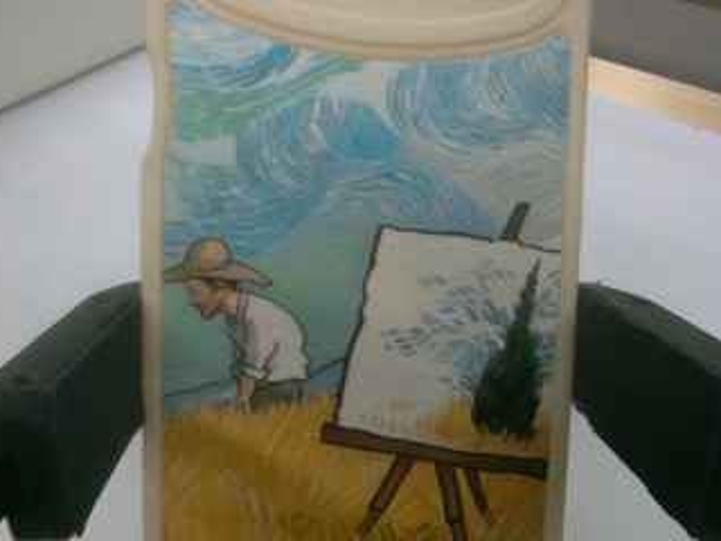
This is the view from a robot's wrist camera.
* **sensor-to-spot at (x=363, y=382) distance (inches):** 3.0
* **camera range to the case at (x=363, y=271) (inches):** 3.0
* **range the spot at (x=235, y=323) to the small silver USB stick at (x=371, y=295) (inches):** small silver USB stick not visible
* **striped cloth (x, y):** not in frame
